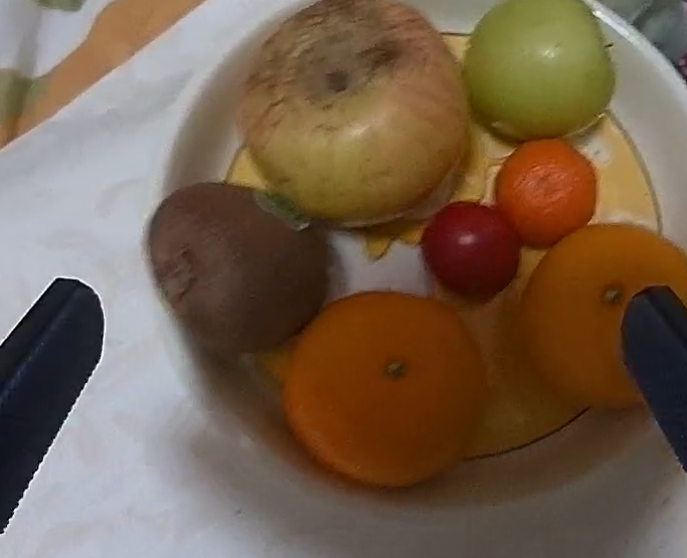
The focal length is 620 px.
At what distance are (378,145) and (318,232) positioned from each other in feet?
0.122

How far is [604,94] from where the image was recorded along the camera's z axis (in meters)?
0.191

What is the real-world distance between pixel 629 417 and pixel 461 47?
0.154 metres

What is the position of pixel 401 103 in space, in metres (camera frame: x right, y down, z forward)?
(0.016, -0.048, 0.164)

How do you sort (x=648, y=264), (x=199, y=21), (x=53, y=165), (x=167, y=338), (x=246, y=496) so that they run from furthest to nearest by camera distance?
(x=199, y=21) > (x=53, y=165) > (x=246, y=496) > (x=167, y=338) > (x=648, y=264)

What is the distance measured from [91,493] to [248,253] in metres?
0.119

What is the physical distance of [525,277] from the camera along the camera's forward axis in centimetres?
20.7

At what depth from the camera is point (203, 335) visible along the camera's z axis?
0.170m

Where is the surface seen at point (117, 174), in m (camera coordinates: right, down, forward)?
(-0.090, -0.038, 0.232)

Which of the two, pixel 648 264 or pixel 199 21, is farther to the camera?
pixel 199 21

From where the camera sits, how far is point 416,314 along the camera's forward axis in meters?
0.172

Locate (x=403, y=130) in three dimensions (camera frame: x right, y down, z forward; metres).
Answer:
(0.017, -0.040, 0.165)

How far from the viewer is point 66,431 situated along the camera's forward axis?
211 mm

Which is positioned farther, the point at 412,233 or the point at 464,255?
the point at 412,233

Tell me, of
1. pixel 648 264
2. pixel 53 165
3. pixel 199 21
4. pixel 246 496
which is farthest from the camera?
pixel 199 21

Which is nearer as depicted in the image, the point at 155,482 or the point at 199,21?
the point at 155,482

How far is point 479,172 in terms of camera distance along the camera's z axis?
223mm

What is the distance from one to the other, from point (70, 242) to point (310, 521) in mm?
135

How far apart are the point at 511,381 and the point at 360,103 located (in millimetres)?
107

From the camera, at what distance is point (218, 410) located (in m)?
0.179

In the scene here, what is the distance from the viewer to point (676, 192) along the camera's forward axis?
0.206 metres

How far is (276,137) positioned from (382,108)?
0.103 feet

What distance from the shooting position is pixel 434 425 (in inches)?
6.48
